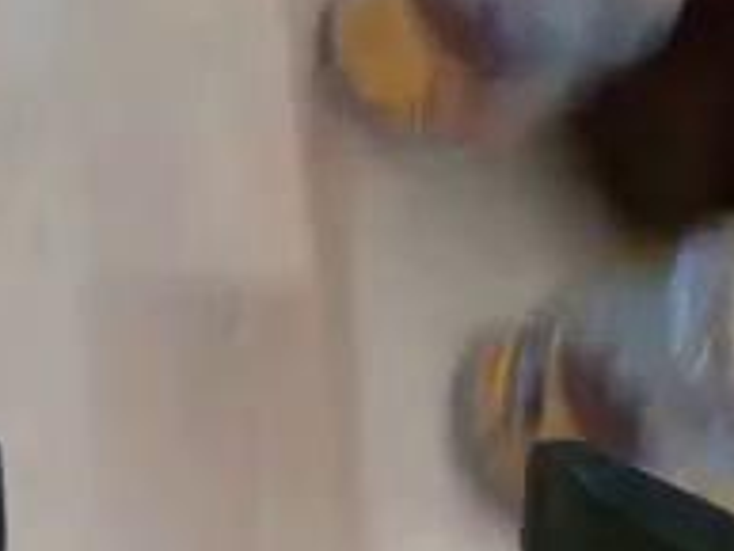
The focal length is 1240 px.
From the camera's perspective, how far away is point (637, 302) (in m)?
0.190

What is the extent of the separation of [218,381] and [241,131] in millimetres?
46

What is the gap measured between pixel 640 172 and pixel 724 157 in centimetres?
2.0

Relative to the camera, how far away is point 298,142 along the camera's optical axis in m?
0.219

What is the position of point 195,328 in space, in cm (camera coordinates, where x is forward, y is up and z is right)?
(19.6, -0.9, -2.8)

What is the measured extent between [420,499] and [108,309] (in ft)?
0.202

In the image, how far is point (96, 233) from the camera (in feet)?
0.630

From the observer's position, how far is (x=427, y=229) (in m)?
0.229

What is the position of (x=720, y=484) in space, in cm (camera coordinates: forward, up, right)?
(18.5, -3.0, 4.9)

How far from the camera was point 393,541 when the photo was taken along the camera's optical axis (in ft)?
0.668

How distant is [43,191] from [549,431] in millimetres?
87

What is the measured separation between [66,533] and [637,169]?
0.406ft

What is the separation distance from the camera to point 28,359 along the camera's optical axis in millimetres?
179

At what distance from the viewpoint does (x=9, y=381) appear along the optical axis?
0.176 meters

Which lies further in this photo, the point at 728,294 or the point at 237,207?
the point at 237,207

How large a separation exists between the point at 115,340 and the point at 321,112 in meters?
0.062

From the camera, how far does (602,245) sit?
25.1 centimetres

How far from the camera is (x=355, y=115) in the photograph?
0.227 metres

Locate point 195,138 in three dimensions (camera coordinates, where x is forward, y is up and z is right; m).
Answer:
(0.208, 0.023, -0.029)
